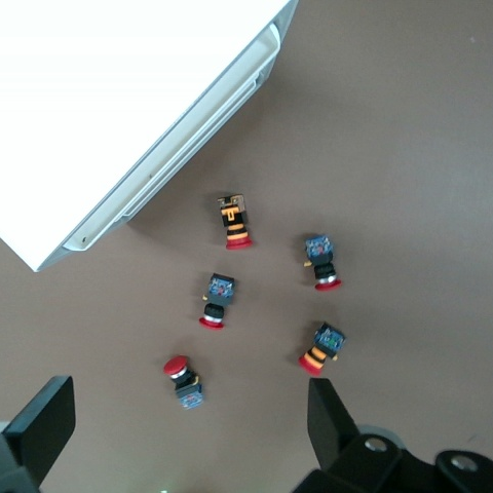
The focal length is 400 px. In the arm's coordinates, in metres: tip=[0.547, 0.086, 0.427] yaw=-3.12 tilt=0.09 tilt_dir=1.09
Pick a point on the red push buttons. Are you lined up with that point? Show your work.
Red push buttons: pixel (213, 302)
Spot straight below the gripper: (222, 243)
Error right in the picture ≈ -0.014 m
Error up in the picture ≈ -0.084 m
Picture right, in the arm's axes = (cos(yaw), sin(yaw)) = (cos(-3.12), sin(-3.12)) = (-1.000, -0.022)
Picture up, in the arm's axes = (-sin(yaw), cos(yaw)) = (0.022, -1.000)
Move = error right * picture right + error up * picture up = -0.014 * (-1.000, -0.022) + (-0.084) * (0.022, -1.000) = (0.012, 0.084) m
Target = tip + move = (0.547, 0.086) + (0.012, 0.084) = (0.559, 0.170) m
Length of the move = sqrt(0.012^2 + 0.084^2) = 0.085 m
Lined up (within 0.02 m)? 0.085 >= 0.02, so no
